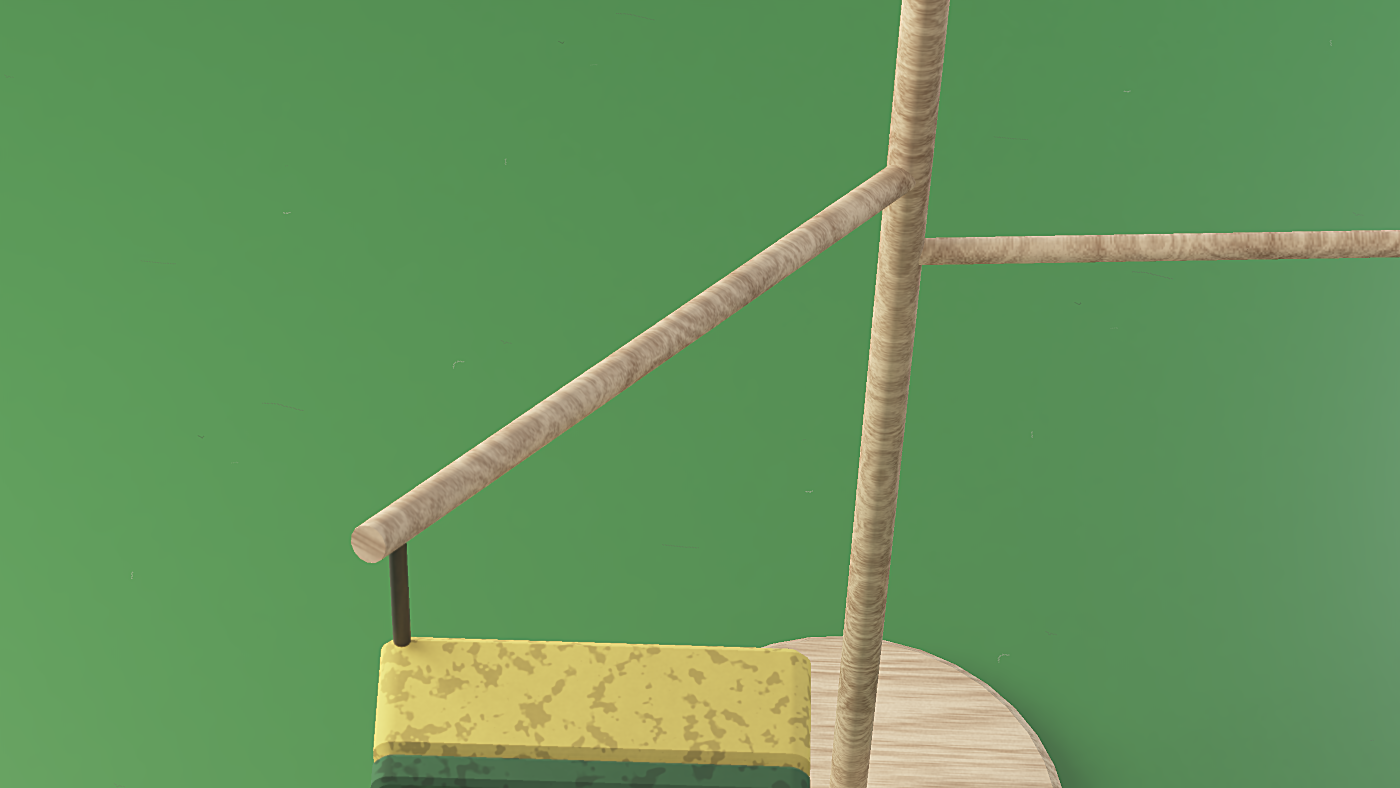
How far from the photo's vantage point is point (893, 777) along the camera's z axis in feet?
3.570

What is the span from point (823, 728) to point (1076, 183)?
0.208 metres

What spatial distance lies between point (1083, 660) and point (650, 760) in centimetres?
40.6

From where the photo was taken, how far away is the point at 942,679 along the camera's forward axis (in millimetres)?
1107

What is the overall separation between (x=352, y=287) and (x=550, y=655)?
462 millimetres

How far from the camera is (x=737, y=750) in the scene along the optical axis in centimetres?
73.6

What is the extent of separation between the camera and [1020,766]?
109.1cm

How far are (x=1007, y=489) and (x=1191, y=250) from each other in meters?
0.268

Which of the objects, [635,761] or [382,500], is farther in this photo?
[382,500]

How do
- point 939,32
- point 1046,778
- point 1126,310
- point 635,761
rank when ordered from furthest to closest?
point 1126,310
point 1046,778
point 939,32
point 635,761

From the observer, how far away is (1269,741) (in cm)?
111.4

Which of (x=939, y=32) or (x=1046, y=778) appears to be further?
(x=1046, y=778)

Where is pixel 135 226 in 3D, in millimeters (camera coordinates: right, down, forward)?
(-157, -47, 1209)

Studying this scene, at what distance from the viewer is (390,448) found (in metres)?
1.164

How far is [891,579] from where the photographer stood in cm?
114.2

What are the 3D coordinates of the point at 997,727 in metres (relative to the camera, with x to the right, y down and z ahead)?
(0.075, 0.084, 1.098)

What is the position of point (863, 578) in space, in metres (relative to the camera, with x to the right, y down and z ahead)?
(0.037, 0.042, 0.993)

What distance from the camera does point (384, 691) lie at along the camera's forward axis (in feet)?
2.437

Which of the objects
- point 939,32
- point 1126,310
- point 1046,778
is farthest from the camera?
point 1126,310

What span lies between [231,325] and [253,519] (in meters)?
0.066

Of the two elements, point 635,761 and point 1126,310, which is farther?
point 1126,310

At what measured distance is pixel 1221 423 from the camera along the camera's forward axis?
1177 millimetres

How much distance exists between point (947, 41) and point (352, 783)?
302mm
